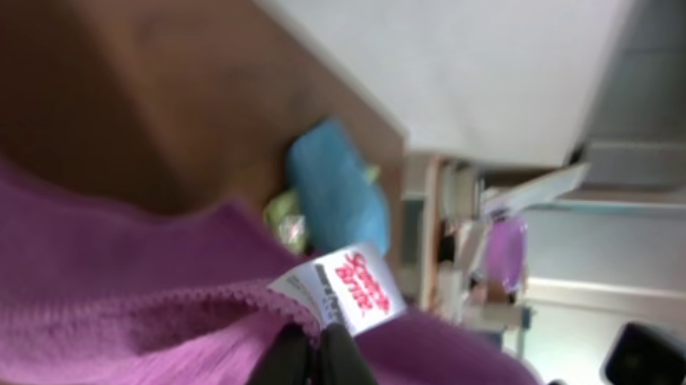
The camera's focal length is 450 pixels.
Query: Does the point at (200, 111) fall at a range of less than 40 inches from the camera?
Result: Yes.
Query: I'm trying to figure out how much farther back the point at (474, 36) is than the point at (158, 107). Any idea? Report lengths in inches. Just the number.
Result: 10.6
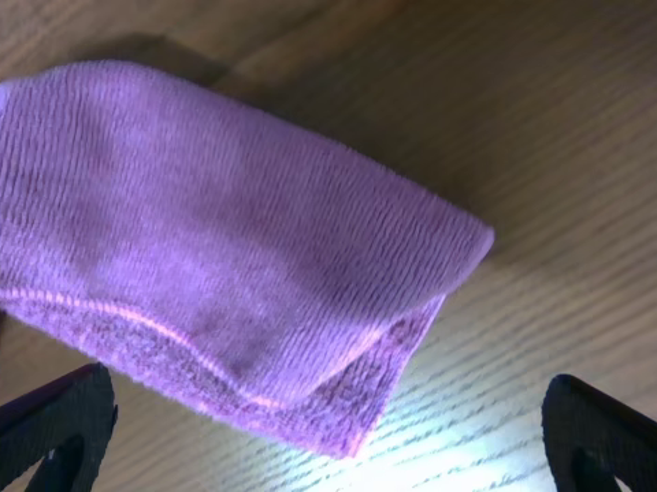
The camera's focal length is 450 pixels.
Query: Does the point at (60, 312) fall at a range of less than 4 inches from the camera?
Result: No.
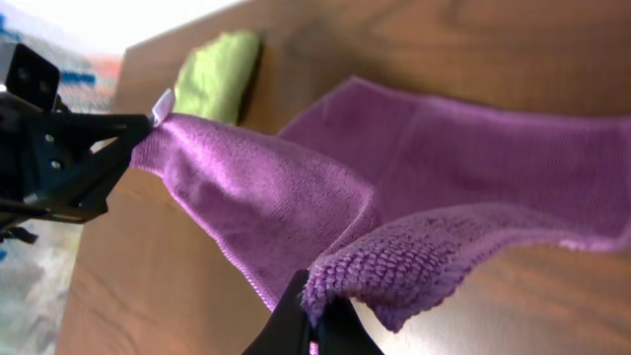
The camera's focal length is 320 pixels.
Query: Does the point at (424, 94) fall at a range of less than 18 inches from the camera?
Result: Yes.
